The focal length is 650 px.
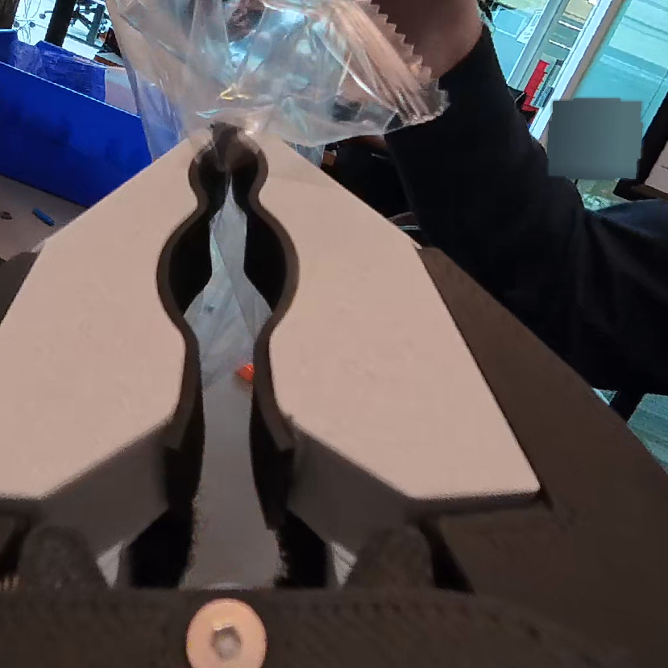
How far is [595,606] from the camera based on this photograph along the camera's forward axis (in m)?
0.066

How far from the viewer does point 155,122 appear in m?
0.130

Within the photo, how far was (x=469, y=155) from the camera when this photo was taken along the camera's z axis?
1.341 feet

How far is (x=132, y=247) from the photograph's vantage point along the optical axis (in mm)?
91
